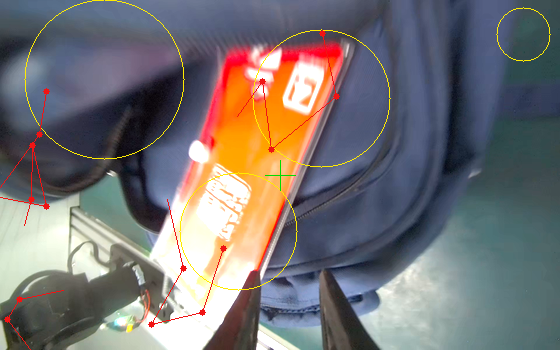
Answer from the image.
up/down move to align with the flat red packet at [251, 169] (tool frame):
3.1 centimetres up
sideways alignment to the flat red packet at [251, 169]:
2.0 centimetres to the left
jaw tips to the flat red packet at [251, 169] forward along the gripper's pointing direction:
5.1 centimetres
